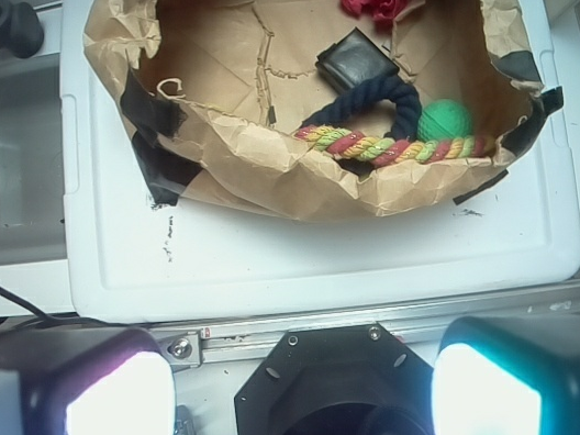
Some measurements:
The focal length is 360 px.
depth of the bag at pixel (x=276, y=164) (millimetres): 173
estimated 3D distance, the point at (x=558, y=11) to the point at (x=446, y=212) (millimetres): 199
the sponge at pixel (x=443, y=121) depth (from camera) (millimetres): 252
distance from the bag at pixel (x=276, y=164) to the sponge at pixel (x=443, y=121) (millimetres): 145
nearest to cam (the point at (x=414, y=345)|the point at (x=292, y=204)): point at (x=292, y=204)
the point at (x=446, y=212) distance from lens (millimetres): 282
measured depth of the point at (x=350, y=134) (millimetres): 238
